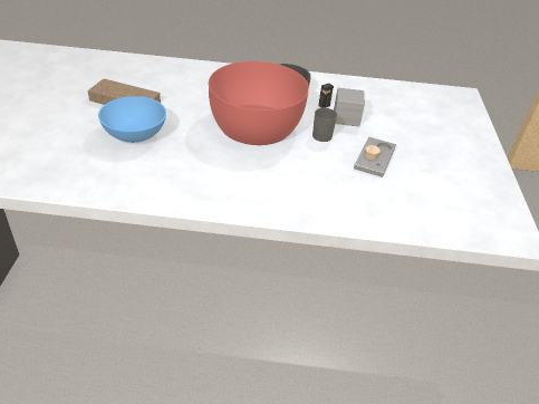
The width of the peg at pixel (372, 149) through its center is 2.9 cm.
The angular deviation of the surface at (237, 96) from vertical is 24°.
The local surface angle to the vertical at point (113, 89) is 89°.
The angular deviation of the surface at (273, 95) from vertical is 21°.
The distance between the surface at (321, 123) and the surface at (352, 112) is 9.9 cm.
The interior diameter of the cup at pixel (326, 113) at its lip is 4.4 cm.
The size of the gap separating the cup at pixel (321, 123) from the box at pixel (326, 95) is 8.8 cm.
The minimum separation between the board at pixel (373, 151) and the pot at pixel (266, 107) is 13.8 cm.
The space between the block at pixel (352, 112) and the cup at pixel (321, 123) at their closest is 3.5 cm.
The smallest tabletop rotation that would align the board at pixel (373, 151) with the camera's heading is 19°.
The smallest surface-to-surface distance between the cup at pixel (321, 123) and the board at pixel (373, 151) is 6.9 cm.
